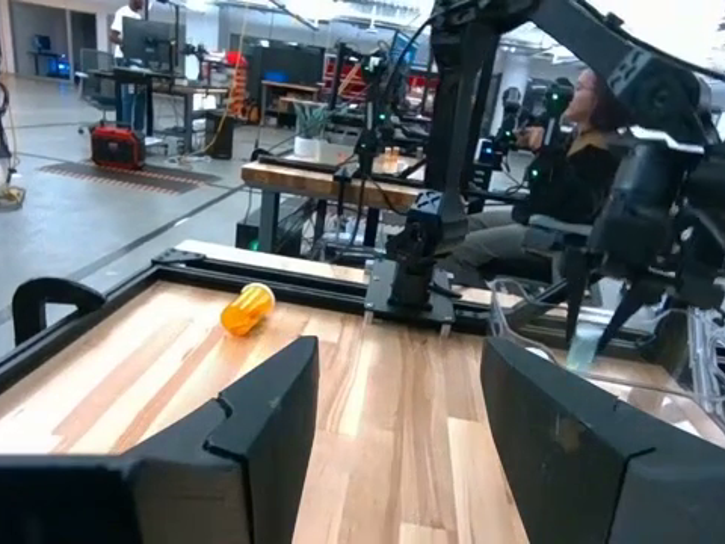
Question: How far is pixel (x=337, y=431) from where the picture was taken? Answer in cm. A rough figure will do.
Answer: It's roughly 46 centimetres from the lens.

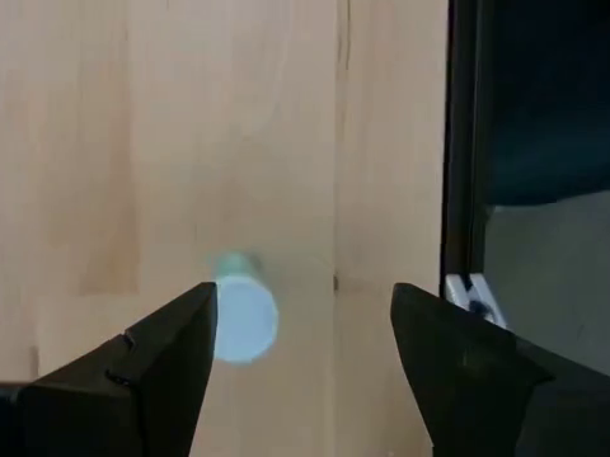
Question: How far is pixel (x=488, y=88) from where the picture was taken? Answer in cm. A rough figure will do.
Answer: It's roughly 20 centimetres from the lens.

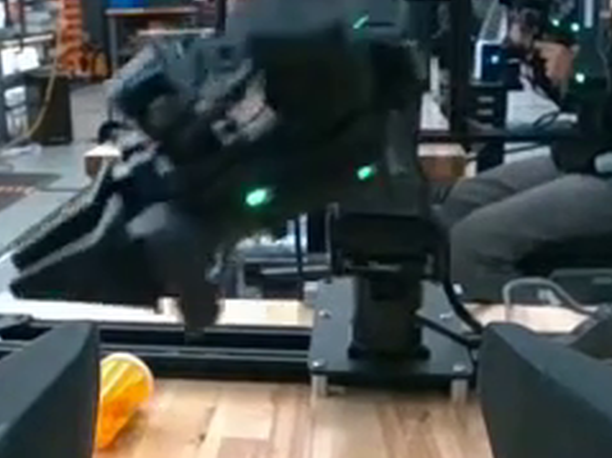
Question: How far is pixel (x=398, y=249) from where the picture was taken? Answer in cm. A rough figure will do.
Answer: It's roughly 65 centimetres from the lens.

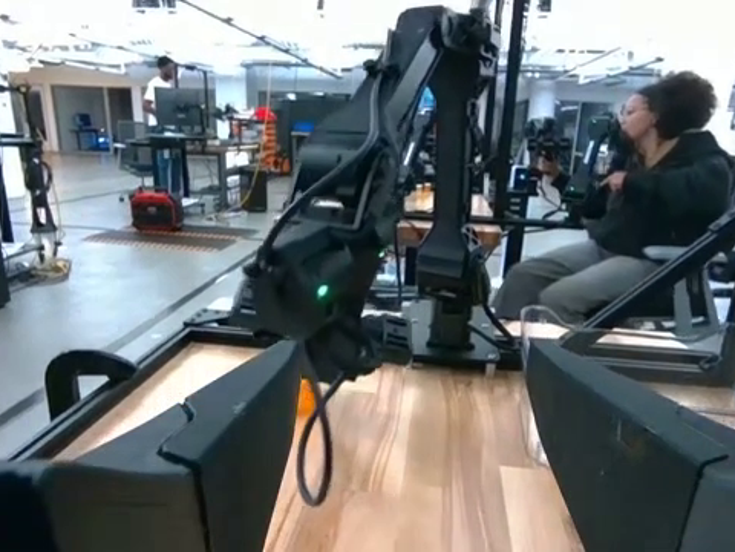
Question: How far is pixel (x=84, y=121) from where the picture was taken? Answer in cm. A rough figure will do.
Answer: It's roughly 523 centimetres from the lens.

